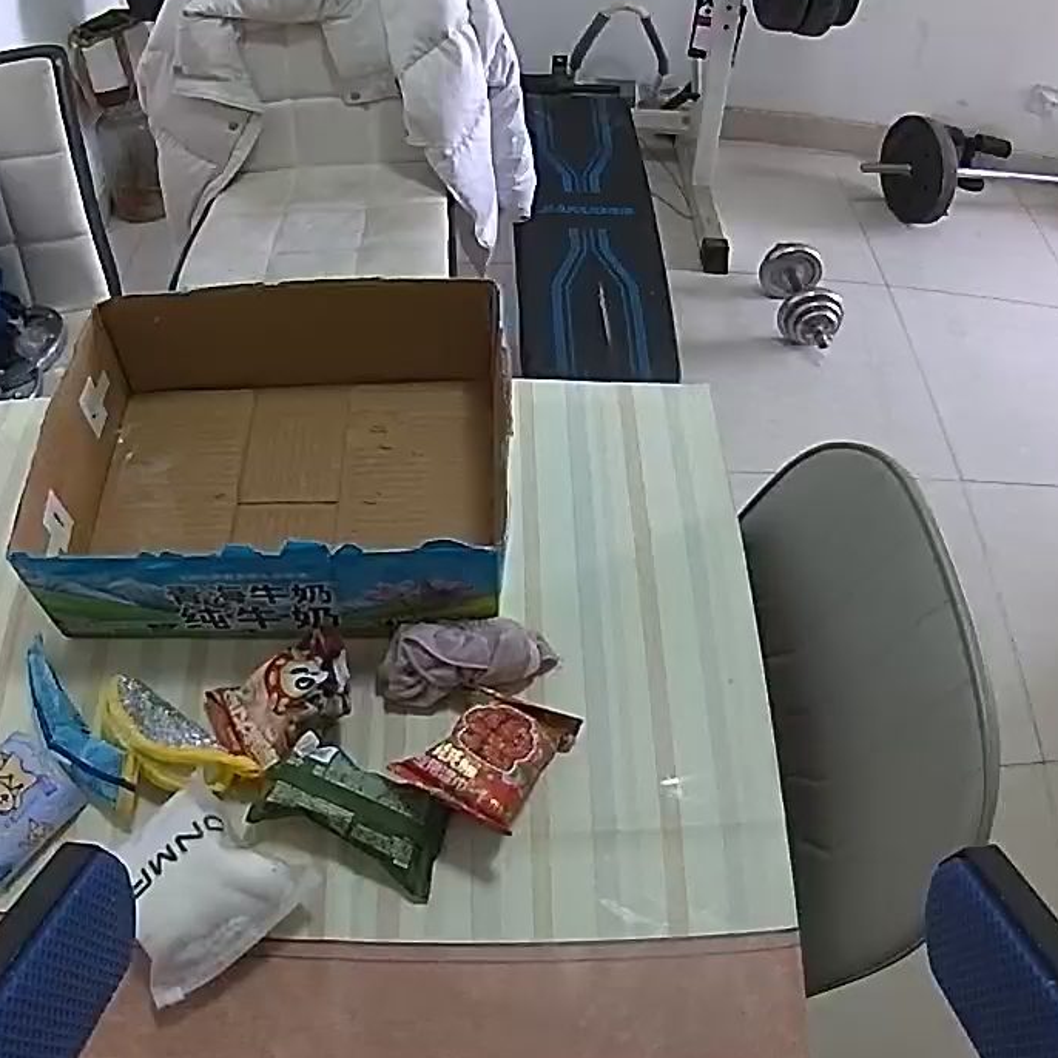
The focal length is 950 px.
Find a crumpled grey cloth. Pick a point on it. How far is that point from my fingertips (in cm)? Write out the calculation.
Where the fingertips would meet: at (539, 824), depth ≈ 12.9 cm
Crumpled grey cloth: at (461, 656), depth ≈ 64.0 cm
Ahead = object depth - fingertip depth = 64.0 - 12.9 = 51.1 cm
Right of the fingertips ≈ -4.8 cm
Down from the fingertips ≈ 2.6 cm
Distance = √(ahead² + right² + down²) = √(51.1² + (-4.8)² + 2.6²) = 51.4 cm
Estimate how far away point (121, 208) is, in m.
2.044
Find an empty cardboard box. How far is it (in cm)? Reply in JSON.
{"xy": [469, 347], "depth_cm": 74.9}
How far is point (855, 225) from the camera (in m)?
2.079
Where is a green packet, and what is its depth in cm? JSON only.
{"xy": [361, 802], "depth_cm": 58.8}
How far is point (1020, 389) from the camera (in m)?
1.795
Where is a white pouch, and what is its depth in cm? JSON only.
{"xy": [215, 890], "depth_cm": 54.8}
